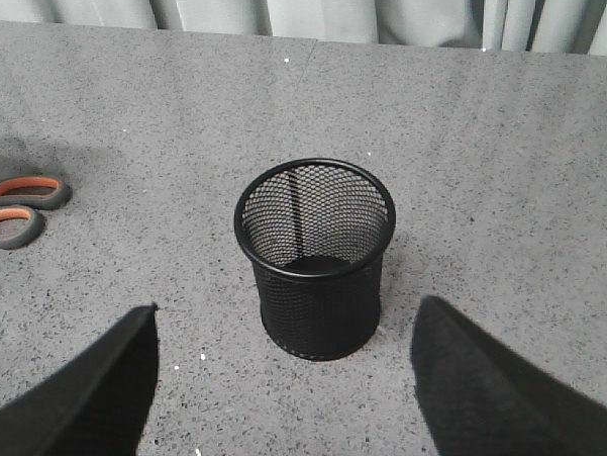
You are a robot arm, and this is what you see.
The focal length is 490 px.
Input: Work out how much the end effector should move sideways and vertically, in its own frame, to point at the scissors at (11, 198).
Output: 0.231 meters to the left, 0.075 meters down.
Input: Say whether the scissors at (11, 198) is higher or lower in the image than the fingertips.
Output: Higher.
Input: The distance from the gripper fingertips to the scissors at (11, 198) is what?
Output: 0.388 meters.
